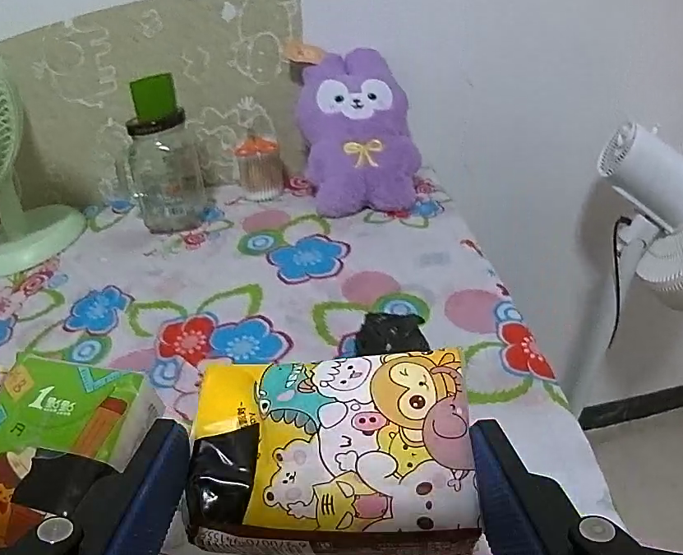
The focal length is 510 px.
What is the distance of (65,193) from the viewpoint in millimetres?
695

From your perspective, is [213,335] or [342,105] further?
[342,105]

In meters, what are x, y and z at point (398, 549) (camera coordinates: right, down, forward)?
(0.013, 0.060, 0.100)

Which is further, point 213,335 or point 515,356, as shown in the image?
point 213,335

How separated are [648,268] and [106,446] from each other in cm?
73.9

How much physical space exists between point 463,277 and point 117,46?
540mm

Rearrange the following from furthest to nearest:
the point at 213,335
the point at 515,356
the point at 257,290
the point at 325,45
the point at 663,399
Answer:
the point at 663,399
the point at 325,45
the point at 257,290
the point at 213,335
the point at 515,356

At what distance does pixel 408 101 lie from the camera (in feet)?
2.031

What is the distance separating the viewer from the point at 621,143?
1.991 feet

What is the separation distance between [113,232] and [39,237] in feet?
0.342

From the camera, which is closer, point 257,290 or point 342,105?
point 257,290

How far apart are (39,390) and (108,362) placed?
0.969ft

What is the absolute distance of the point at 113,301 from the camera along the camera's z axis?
0.476m

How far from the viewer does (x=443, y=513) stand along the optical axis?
0.098 meters

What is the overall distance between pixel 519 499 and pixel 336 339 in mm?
328

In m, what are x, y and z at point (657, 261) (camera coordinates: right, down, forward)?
(0.456, -0.028, 0.630)

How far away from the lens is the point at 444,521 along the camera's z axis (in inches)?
3.82

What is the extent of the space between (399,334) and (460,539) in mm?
250

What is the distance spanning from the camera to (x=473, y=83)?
2.209ft

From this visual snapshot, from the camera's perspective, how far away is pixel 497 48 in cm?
64.6

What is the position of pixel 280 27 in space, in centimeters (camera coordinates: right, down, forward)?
(-7.8, -33.2, 61.1)

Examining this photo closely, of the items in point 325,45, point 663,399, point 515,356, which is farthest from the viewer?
point 663,399

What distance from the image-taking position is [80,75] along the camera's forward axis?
1.989 ft
